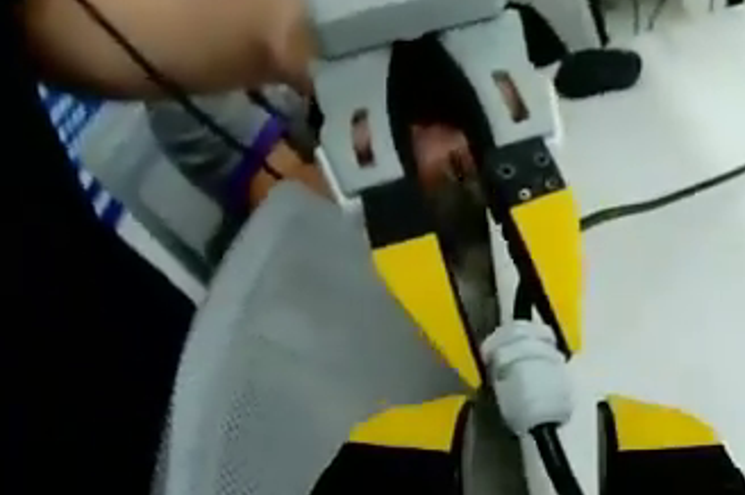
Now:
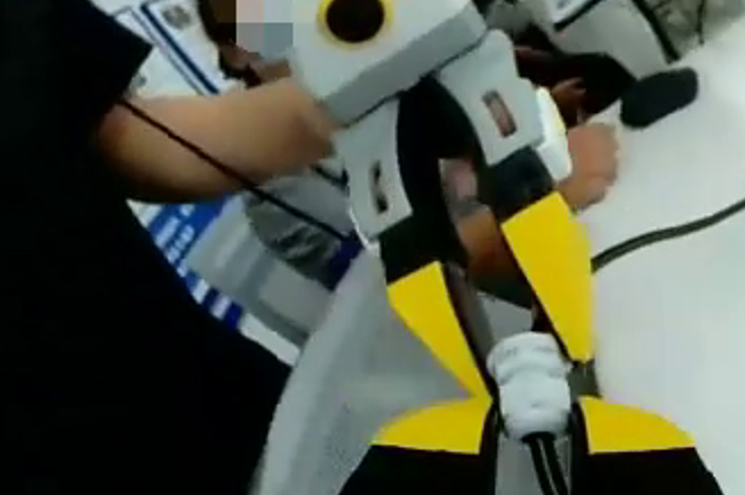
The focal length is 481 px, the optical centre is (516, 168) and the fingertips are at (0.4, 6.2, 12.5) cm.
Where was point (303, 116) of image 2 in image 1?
[264, 33]
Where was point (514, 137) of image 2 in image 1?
[525, 124]
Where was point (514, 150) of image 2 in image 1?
[525, 138]
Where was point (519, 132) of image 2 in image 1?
[530, 120]
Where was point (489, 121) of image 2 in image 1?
[498, 100]
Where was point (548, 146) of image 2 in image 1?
[557, 140]
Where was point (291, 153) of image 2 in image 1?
[239, 70]
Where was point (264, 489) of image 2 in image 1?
[175, 450]
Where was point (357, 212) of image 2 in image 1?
[332, 158]
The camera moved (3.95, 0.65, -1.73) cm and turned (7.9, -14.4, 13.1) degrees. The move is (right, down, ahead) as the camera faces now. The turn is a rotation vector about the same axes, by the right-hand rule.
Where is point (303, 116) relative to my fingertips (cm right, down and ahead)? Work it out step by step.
Same point in image 1: (264, 33)
Lens distortion: too large to triangulate
Estimated depth: about 29.6 cm
Right of the camera: about -14.1 cm
Down from the camera: about -3.5 cm
From the fingertips = (right, down, depth) - fingertips = (-14.1, -3.5, 29.6) - (0.4, 6.2, 12.5) = (-14.5, -9.7, 17.1) cm
Would closing now pinch that exact spot? no
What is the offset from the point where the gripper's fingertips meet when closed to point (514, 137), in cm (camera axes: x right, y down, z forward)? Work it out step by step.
Same point in image 1: (525, 124)
Lens distortion: small
Without the rotation = (525, 124) rotated by (-7.9, 14.4, -13.1) degrees = (645, 175)
Shift in x = 645 - 514 = 131 px
Pixels from centre = 645 - 516 = 129 px
Depth = (focal length * move right - pixels from centre * move ahead) / shift = (481 * 3.95 - 129 * (-1.73)) / 131 = (1899.95 - (-223.17)) / 131 = 2123.12 / 131 = 16.2 cm
Right of the camera = (x - centre x) * depth / focal length = (514 - 516) * 16.2 / 481 = -0.1 cm
Down from the camera = (y - centre y) * depth / focal length = (137 - 168) * 16.2 / 481 = -1.0 cm
From the fingertips = (right, down, depth) - fingertips = (-0.1, -1.0, 16.2) - (0.4, 6.2, 12.5) = (-0.5, -7.2, 3.7) cm
Would closing now pinch that exact spot? no
